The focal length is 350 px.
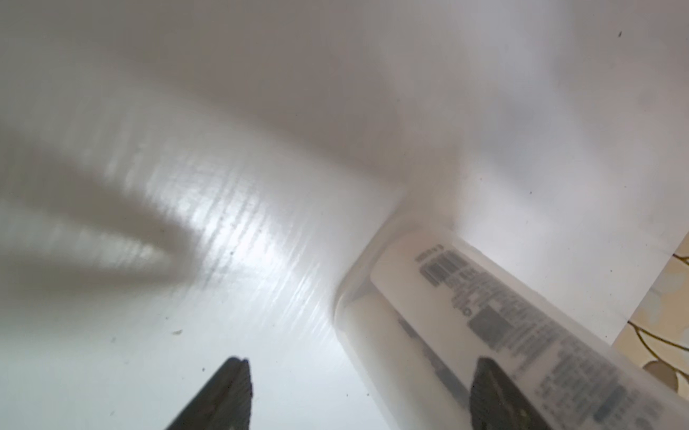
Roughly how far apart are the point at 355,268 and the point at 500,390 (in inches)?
2.93

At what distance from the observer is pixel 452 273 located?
13.2 cm

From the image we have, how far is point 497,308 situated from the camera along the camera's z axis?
11.8cm

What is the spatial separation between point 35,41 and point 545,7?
0.161m

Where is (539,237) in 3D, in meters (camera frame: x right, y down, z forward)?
(0.130, 0.013, 0.232)

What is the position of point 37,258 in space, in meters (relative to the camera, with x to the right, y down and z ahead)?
(-0.070, 0.009, 0.086)

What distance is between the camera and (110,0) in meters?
0.068

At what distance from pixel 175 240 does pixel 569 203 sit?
0.788 ft

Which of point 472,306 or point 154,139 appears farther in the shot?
point 472,306

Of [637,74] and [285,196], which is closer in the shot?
[285,196]

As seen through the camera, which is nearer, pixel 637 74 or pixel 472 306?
pixel 472 306

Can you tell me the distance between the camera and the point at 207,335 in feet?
0.408

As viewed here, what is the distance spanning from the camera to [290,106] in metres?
0.098

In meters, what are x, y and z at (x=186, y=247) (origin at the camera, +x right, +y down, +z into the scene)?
(-0.045, 0.008, 0.105)

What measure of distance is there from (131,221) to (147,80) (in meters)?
0.034

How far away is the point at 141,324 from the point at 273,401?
7.4 cm

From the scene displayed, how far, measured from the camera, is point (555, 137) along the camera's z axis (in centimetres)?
18.3

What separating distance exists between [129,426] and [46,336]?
0.046 metres

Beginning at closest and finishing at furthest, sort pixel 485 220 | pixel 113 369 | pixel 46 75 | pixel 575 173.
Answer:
pixel 46 75
pixel 113 369
pixel 485 220
pixel 575 173

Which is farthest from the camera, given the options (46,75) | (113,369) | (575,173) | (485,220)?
(575,173)

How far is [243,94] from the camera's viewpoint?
3.54 inches

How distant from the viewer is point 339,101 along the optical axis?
10.5cm

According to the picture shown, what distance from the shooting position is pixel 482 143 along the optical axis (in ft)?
0.498
